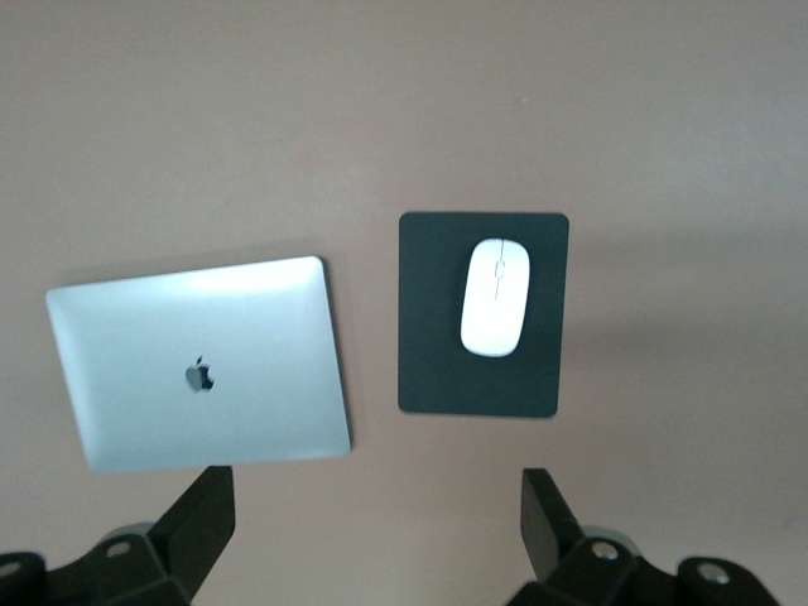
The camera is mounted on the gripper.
Tool tip moves 76 centimetres along its heading. Still short of the mouse afterwards? no
How far are the fingers' ends from the laptop? Report lengths in cm. Tell me briefly. roughly 41 centimetres
Horizontal alignment with the mouse requires moving which way, left or right? Tell me briefly. Right, that's it.
in gripper-cam coordinates, is the mouse an up move or a down move? Tell me briefly. Up.
